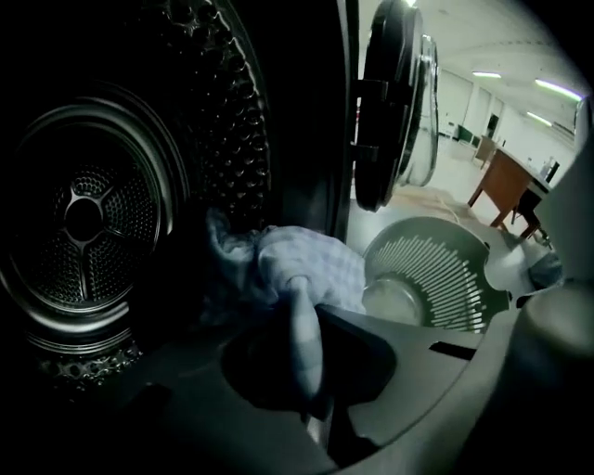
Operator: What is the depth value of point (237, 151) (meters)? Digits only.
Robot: 0.249
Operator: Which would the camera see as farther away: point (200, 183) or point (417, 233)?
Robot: point (200, 183)
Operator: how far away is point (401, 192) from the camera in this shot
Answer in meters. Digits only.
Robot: 0.892
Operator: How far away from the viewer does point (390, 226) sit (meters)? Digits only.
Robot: 0.227
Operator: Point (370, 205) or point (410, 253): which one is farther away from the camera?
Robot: point (410, 253)
